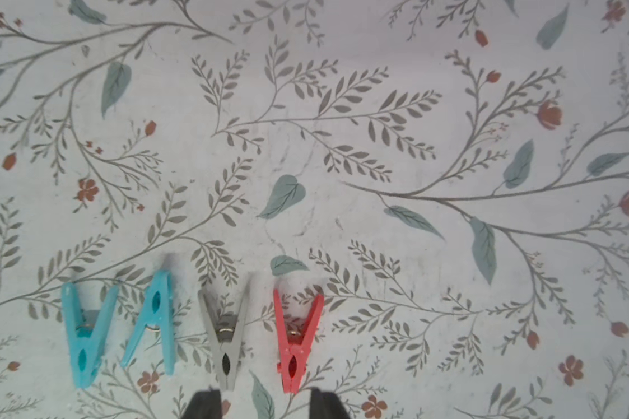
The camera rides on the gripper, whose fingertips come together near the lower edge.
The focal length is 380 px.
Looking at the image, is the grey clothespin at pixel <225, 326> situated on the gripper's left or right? Left
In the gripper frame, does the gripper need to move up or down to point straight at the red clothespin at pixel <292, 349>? Down
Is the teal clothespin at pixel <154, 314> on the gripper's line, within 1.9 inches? No
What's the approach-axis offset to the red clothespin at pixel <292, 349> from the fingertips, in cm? About 10.2 centimeters
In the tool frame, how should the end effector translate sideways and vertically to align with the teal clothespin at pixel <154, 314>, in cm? 6.6 centimeters to the left, 6.6 centimeters down
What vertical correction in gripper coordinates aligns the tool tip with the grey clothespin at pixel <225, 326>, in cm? 8.2 centimeters down
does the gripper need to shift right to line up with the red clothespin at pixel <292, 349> Yes
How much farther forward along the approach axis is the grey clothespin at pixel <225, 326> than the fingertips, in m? About 0.115 meters
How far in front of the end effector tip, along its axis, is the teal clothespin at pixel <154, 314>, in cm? About 10.7 centimeters
